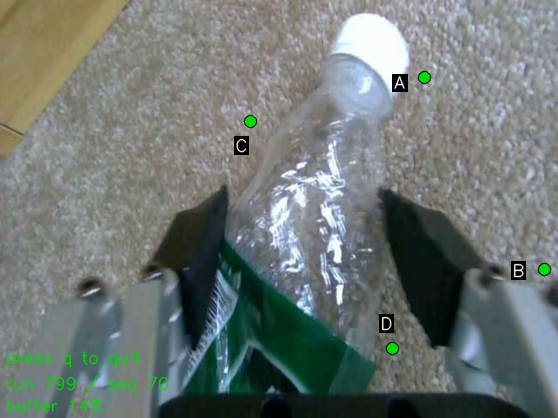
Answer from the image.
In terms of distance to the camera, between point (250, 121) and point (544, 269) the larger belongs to point (250, 121).
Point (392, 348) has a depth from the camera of 13.5 cm.
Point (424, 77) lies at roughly 15.2 cm from the camera.
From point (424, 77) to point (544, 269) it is 8.8 cm.
